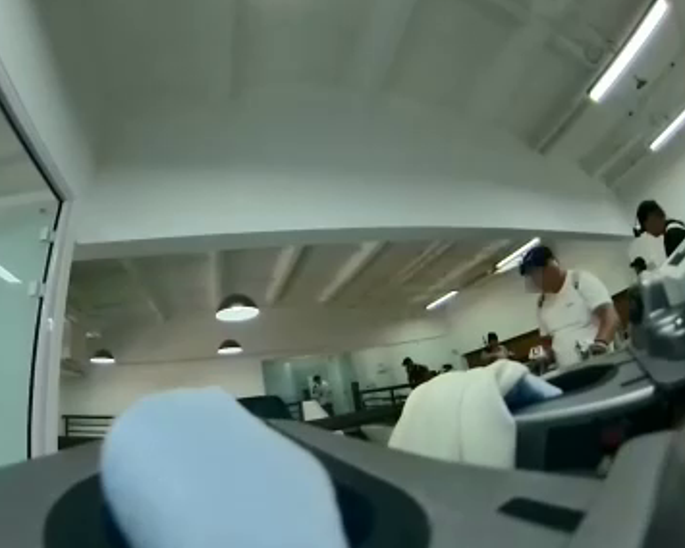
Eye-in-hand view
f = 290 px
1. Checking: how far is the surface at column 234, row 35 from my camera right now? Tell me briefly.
The surface at column 234, row 35 is at a depth of 180.1 centimeters.
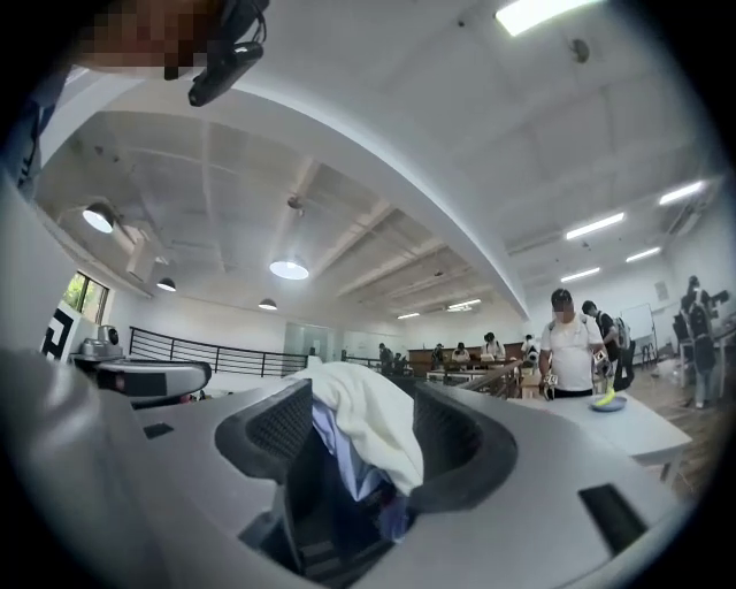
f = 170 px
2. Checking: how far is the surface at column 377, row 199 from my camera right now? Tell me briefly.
The surface at column 377, row 199 is at a depth of 295.1 centimeters.
